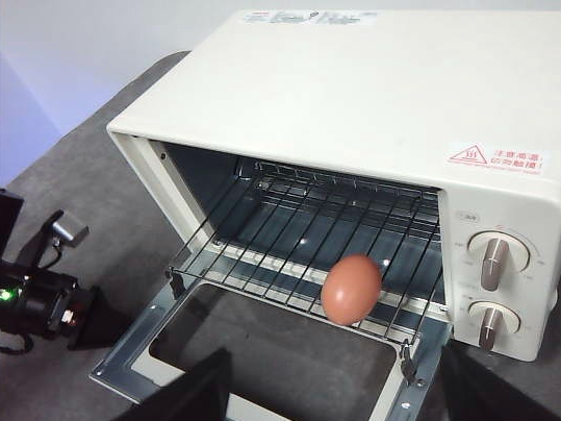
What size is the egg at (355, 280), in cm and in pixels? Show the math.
Real span ≈ 6.2 cm
Edges: (335, 322), (367, 256)
Apparent span = sqrt((367 - 335)^2 + (322 - 256)^2) = 73 px
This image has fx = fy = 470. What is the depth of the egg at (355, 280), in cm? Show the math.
Depth = focal length * real span / apparent span = 470 * 6.2 / 73 = 39.9 cm
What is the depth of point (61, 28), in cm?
92.8
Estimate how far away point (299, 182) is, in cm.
56.1
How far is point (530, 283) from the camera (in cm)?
29.7
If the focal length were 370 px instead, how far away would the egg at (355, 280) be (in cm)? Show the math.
Depth = focal length * real span / apparent span = 370 * 6.2 / 73 = 31.4 cm
